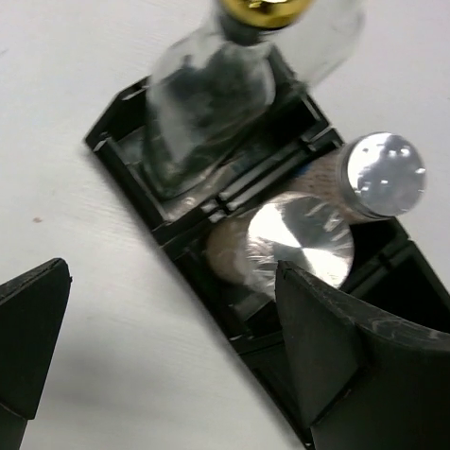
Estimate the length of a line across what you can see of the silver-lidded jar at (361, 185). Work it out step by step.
True span ≈ 5.3 cm
Edges: (343, 147), (378, 219)
Apparent span = √((378 − 343)² + (219 − 147)²) = 80 px
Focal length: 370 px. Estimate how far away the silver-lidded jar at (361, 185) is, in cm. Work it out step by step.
Depth = focal length × true span ÷ apparent span = 370 × 5.3 ÷ 80 = 24.5 cm
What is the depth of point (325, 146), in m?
0.317
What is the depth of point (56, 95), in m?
0.364
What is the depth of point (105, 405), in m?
0.341
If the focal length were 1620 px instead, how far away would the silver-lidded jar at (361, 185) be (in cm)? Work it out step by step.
Depth = focal length × true span ÷ apparent span = 1620 × 5.3 ÷ 80 = 107.3 cm
